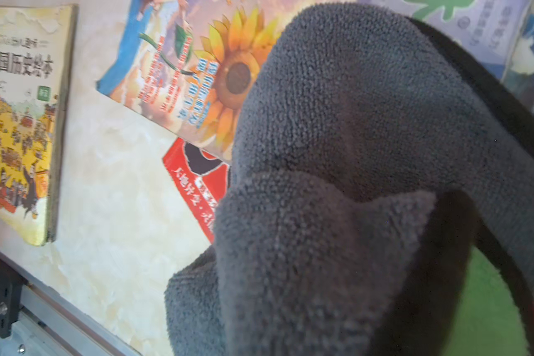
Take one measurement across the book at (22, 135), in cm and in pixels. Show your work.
True size ~ 24.0 cm
Opposite edges: (22, 236), (23, 8)
Apparent size = sqrt((23 - 22)**2 + (236 - 8)**2) = 228 px
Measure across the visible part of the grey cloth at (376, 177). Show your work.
True size ~ 12.9 cm
Opposite edges: (168, 284), (495, 117)
Apparent size = sqrt((495 - 168)**2 + (284 - 117)**2) = 367 px
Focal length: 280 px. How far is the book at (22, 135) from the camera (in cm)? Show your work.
Distance = focal length * true size / apparent size = 280 * 24.0 / 228 = 29.5 cm
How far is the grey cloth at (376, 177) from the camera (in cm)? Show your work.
Distance = focal length * true size / apparent size = 280 * 12.9 / 367 = 9.8 cm
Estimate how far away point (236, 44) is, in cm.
18.3
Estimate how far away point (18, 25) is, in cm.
32.2
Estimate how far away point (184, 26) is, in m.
0.209
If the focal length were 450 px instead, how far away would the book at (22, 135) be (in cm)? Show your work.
Distance = focal length * true size / apparent size = 450 * 24.0 / 228 = 47.4 cm
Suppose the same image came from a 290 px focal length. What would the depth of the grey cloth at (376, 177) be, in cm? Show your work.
Distance = focal length * true size / apparent size = 290 * 12.9 / 367 = 10.2 cm
